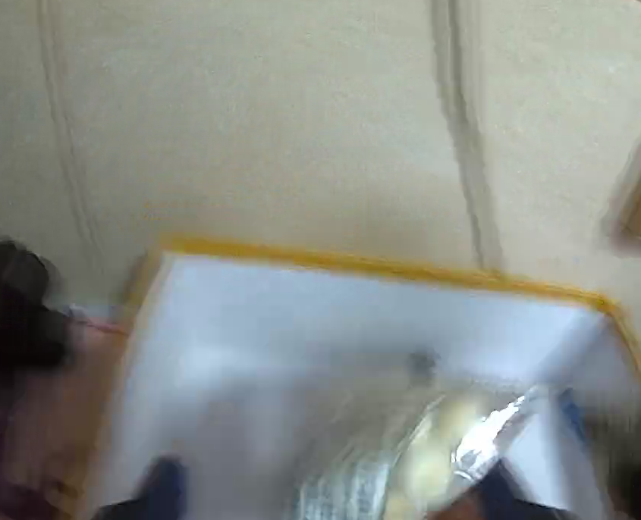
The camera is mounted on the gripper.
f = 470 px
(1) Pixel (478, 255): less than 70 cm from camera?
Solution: yep
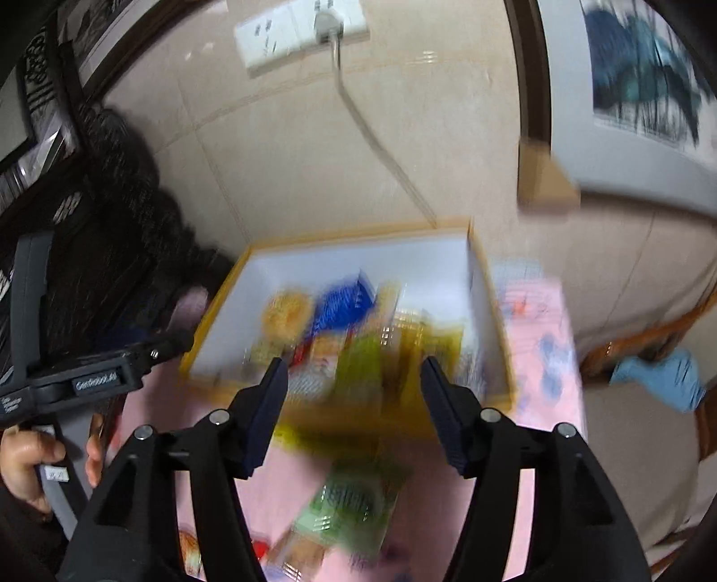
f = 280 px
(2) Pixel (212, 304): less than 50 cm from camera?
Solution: yep
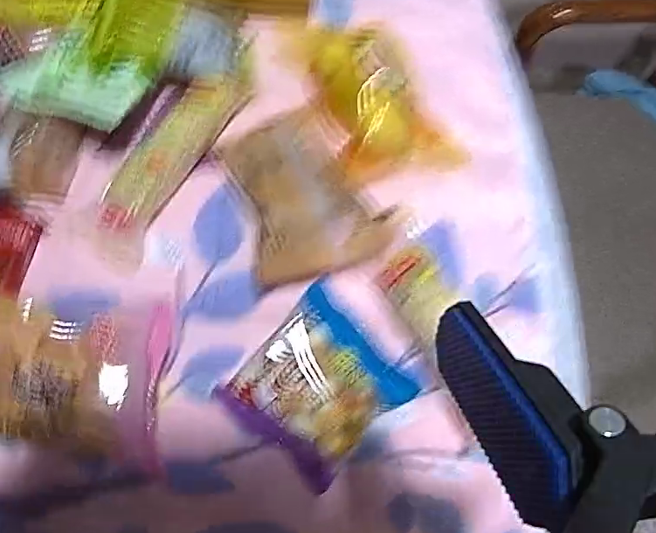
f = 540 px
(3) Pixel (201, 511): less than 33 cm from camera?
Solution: yep
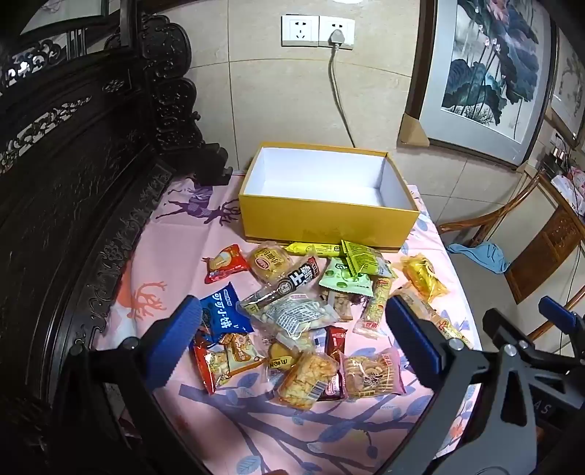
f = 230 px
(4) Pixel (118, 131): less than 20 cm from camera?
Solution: nope
